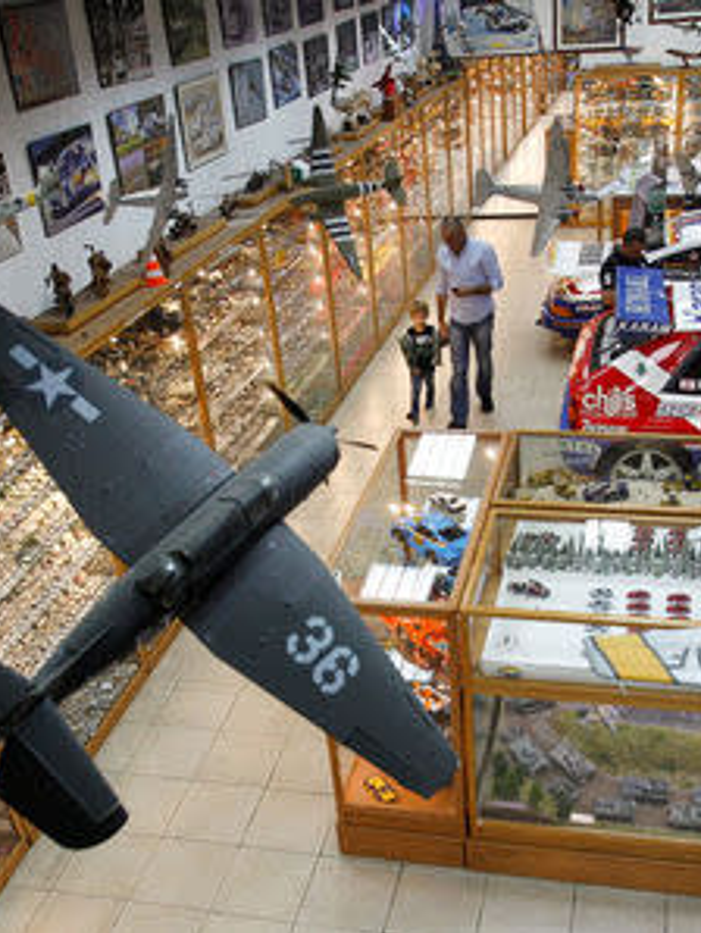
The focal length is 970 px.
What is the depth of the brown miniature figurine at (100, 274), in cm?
600.0
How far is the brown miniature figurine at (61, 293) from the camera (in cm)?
566.8
